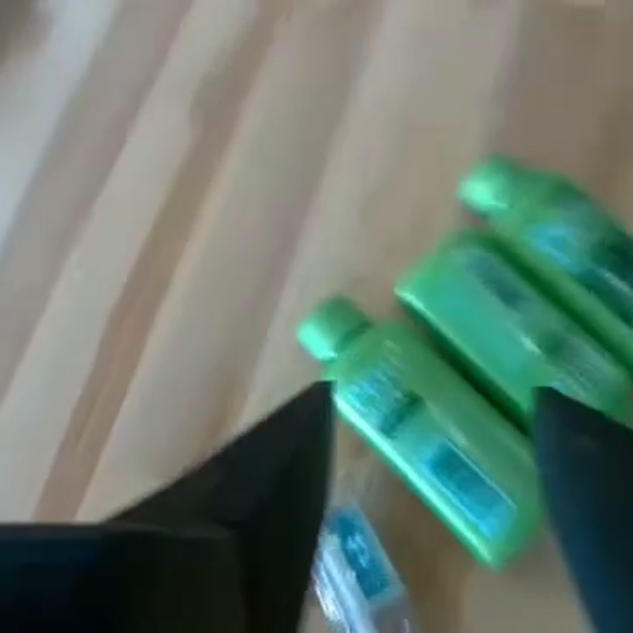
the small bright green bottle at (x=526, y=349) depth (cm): 18.1
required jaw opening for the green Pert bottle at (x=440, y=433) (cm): 3.4
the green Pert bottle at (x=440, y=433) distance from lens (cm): 17.3
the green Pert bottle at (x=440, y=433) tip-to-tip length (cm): 9.8
